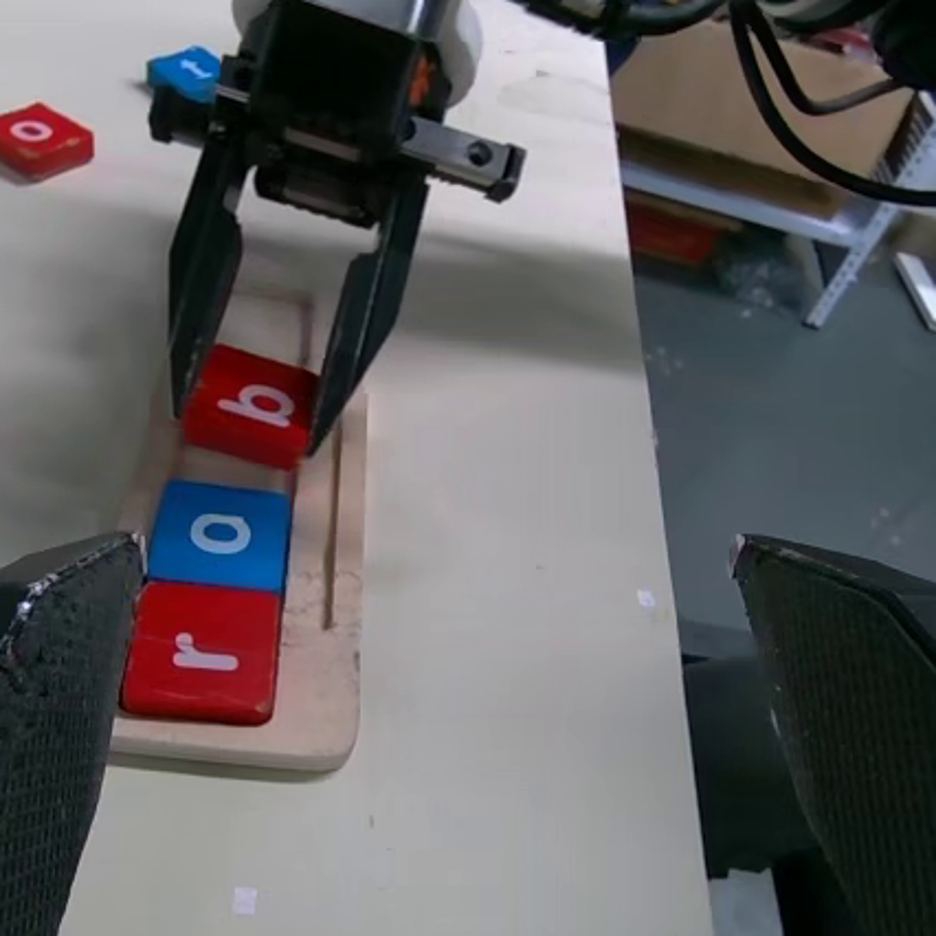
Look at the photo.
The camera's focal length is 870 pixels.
Query: Which way, up or down in the image, would the wooden tray located at <308, 734> have to slide to end up at the small blue block located at <220, 537>?
Result: Up
Query: Relative to the red block located at <201, 664>, how far left/right, up/down and forward/back is the small blue block located at <220, 537>, using the camera's directions?
Result: 0.00m to the right, then 0.03m up, then 0.02m forward
Query: Is a finger opening of 0.02m too small for the small blue block located at <220, 537>? Reply YES or NO.
Result: YES
